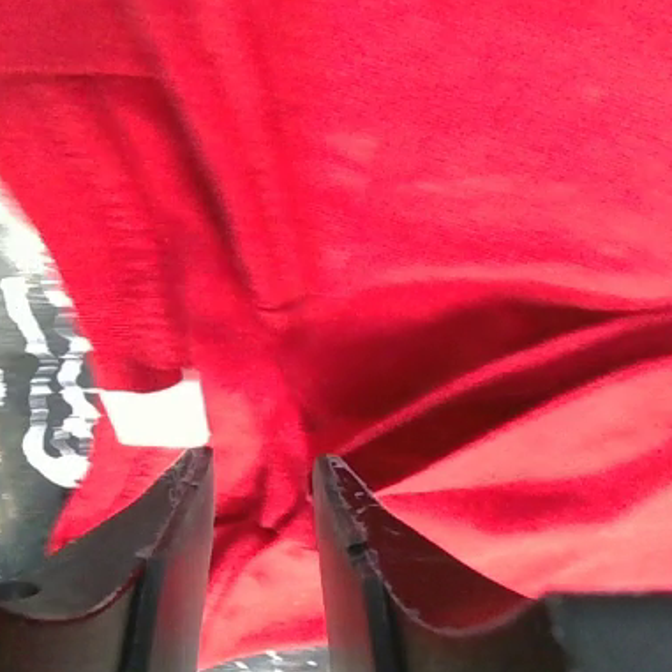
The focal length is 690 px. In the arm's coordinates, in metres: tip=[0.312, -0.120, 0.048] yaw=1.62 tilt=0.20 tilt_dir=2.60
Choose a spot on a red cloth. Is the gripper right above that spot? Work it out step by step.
Red cloth: pixel (471, 221)
Going straight down, the gripper lands at: (253, 386)
Error right in the picture ≈ 0.044 m
Error up in the picture ≈ 0.046 m
Picture right, in the arm's axes = (cos(yaw), sin(yaw)) = (cos(1.62), sin(1.62)) = (-0.049, 0.999)
Picture up, in the arm's axes = (-sin(yaw), cos(yaw)) = (-0.999, -0.049)
Move = error right × picture right + error up × picture up = 0.044 × (-0.049, 0.999) + 0.046 × (-0.999, -0.049) = (-0.048, 0.042) m
Target = tip + move = (0.312, -0.120) + (-0.048, 0.042) = (0.264, -0.078) m
Distance to move = √((-0.048)² + 0.042²) = 0.064 m
Lined up (within 0.02 m)? 0.064 ≥ 0.02, so no
